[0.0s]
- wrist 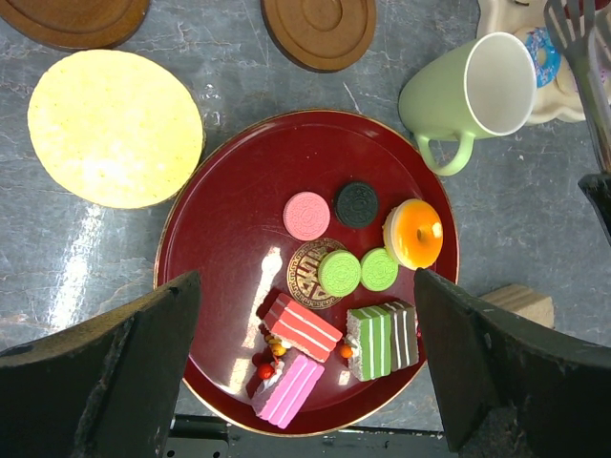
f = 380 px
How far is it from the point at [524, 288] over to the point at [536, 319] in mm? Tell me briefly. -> Around 44 millimeters.
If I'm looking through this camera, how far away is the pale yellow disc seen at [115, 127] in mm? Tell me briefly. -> Close to 250 millimeters.
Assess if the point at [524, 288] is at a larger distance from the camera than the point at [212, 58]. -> yep
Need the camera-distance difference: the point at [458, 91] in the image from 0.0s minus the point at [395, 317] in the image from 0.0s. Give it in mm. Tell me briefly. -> Something like -80 millimeters.
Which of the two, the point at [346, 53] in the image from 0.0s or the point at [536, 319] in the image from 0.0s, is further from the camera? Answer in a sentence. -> The point at [536, 319] in the image from 0.0s is more distant.
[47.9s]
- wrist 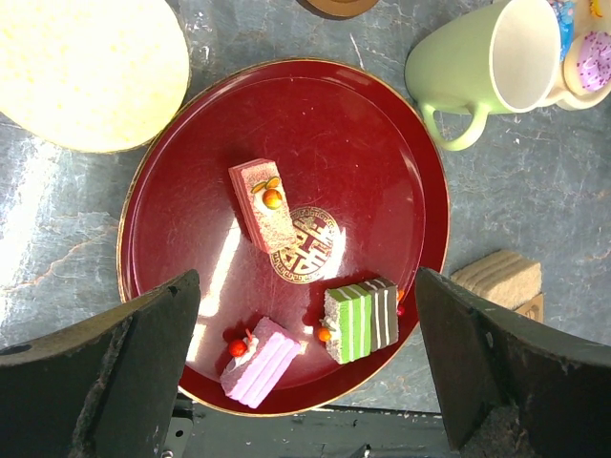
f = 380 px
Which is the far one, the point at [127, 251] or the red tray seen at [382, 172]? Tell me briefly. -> Farther: the red tray seen at [382, 172]
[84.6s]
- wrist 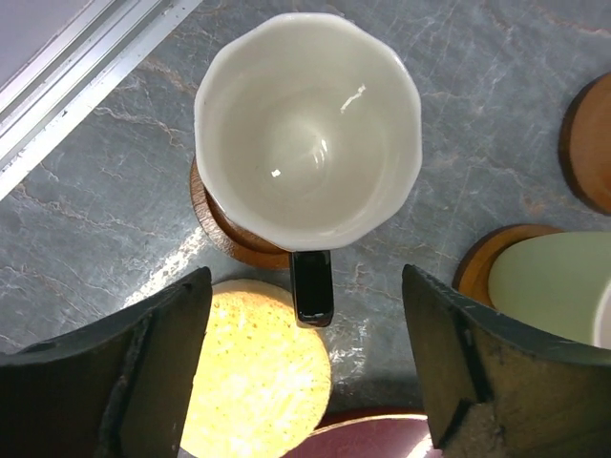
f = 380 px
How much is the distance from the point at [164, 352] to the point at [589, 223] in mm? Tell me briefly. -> Straight line: 307 millimeters.
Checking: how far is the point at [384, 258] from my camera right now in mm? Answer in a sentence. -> I'd say 263 millimeters.
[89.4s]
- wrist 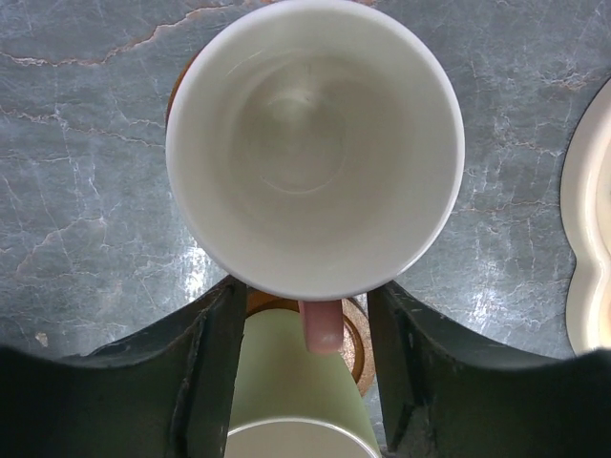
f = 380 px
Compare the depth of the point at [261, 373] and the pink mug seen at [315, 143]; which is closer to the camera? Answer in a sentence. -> The point at [261, 373] is closer.
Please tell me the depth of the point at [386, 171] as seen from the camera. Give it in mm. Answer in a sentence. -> I'd say 141 millimeters.
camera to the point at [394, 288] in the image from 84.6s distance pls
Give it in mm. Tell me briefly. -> Somewhere near 265 millimeters.
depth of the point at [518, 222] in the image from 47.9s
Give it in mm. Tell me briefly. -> 477 millimeters from the camera.
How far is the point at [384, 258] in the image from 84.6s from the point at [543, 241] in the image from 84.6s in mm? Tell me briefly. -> Best guess: 100 millimeters.
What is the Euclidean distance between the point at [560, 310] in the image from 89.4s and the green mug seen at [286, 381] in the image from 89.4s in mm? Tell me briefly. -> Close to 216 millimeters.
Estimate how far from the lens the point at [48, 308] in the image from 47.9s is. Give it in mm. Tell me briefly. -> Close to 252 millimeters.
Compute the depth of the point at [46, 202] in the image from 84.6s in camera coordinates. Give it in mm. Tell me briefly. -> Roughly 238 millimeters from the viewpoint.
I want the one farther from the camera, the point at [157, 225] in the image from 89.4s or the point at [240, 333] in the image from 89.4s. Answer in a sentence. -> That's the point at [157, 225] in the image from 89.4s.
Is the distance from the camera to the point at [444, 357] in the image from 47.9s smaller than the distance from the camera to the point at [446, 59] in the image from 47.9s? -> yep
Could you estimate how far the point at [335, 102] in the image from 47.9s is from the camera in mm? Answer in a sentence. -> It's roughly 316 millimeters from the lens.
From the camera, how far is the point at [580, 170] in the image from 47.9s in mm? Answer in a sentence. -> The depth is 520 millimeters.
